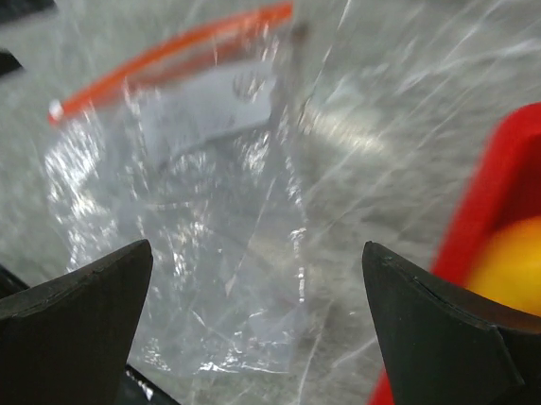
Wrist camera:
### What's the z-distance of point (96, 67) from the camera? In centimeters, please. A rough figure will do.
36 cm

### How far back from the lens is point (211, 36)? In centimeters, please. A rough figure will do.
31 cm

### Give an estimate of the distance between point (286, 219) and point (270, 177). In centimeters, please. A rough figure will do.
4 cm

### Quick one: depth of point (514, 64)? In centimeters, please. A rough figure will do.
23 cm

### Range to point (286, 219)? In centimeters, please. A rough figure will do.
28 cm

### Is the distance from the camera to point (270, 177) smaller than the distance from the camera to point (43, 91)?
yes

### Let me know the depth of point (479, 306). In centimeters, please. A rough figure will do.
8 cm

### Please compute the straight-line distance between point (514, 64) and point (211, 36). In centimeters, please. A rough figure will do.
22 cm

